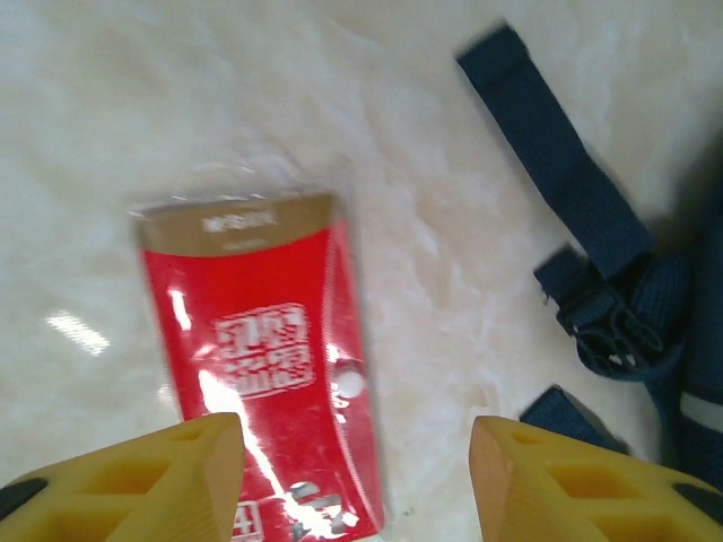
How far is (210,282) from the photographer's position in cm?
17.0

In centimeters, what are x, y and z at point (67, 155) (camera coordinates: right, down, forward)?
(-10.4, -4.3, 16.0)

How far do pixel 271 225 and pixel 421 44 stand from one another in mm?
92

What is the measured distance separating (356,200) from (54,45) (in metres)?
0.119

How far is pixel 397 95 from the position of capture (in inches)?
6.93

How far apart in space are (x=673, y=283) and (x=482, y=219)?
8.0 centimetres

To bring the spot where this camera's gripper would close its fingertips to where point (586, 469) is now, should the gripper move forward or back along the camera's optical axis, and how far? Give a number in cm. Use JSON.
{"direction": "back", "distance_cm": 2.2}

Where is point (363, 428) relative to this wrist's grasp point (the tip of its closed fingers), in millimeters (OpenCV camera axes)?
(3, 34, 104)

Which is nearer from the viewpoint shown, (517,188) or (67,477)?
(67,477)

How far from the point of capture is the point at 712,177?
0.689ft

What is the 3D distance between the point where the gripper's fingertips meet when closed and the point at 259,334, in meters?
0.093

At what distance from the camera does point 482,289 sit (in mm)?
200

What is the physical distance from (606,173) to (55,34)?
225mm

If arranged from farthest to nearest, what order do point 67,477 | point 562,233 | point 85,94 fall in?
point 562,233
point 85,94
point 67,477

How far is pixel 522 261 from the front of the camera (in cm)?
20.1

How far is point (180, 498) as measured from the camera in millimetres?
62

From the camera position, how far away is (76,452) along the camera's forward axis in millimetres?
181

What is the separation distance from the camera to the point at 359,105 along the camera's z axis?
174 millimetres

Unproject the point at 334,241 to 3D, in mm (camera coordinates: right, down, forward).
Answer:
(-8, -13, 178)

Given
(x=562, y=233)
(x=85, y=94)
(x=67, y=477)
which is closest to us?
(x=67, y=477)

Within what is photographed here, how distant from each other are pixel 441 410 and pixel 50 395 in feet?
0.545

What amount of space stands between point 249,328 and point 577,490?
13.1 centimetres

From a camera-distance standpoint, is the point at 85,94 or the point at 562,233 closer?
the point at 85,94

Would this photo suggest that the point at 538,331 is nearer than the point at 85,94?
No

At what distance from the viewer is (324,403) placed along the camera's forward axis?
189 mm

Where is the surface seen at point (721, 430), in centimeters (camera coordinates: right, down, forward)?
(14.3, 6.1, 17.2)

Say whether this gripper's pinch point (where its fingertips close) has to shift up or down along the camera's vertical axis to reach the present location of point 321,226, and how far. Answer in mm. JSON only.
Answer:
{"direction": "up", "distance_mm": 53}
